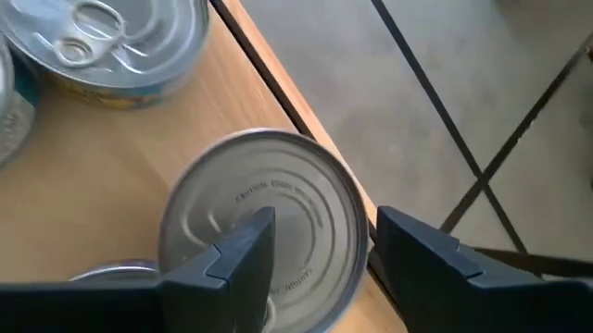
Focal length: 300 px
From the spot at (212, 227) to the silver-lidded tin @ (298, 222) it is 1.3 inches.
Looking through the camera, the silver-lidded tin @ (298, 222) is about 4.8 inches away.
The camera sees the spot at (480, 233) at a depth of 64.8 inches.
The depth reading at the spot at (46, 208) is 5.4 inches.
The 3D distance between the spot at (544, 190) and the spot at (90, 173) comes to 100.9 inches.
